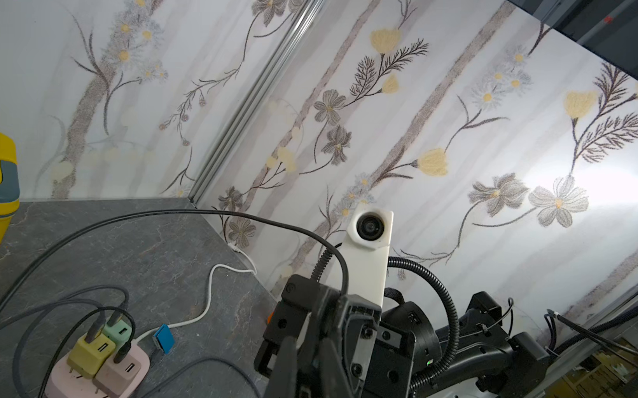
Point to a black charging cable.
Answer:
(209,212)

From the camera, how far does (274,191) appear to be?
2.869ft

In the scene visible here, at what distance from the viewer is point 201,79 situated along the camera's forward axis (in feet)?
2.247

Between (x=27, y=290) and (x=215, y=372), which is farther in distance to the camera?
(x=215, y=372)

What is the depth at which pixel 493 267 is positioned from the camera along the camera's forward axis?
2.280 ft

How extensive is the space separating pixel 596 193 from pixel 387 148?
0.477 m

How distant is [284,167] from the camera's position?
860 millimetres

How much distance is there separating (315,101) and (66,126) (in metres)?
0.610

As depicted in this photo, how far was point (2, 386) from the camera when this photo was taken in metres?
0.287

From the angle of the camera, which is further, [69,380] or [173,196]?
[173,196]

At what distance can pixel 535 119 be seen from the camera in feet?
2.173

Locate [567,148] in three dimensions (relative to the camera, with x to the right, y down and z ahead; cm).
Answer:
(58.3, -11.1, 64.7)

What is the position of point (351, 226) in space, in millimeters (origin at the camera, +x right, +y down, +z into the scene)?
(25, 21, 212)

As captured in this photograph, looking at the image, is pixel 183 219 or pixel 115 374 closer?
pixel 115 374

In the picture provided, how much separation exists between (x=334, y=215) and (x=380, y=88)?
37.0cm

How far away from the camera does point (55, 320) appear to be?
1.215ft

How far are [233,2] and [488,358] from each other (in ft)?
2.632

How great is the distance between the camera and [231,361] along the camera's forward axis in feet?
1.731
